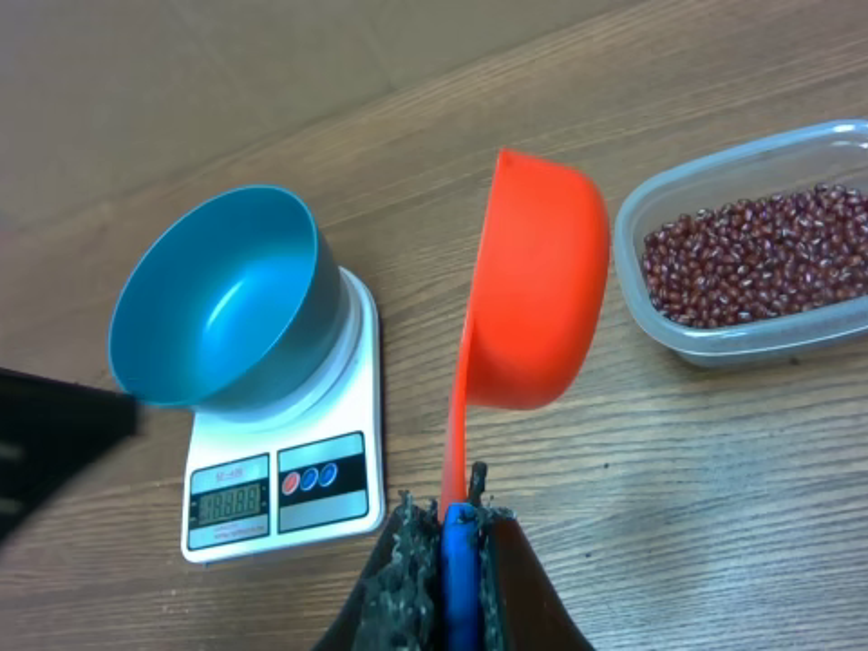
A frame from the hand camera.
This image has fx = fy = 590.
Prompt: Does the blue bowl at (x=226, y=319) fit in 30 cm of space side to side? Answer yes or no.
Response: yes

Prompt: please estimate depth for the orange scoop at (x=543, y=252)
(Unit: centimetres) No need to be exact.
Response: approximately 12 cm

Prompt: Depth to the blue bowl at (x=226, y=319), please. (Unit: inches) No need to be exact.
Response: approximately 18 in

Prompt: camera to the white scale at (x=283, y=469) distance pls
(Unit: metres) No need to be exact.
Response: approximately 0.40 m

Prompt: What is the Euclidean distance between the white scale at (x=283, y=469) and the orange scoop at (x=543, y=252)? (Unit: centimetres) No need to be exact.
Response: approximately 34 cm

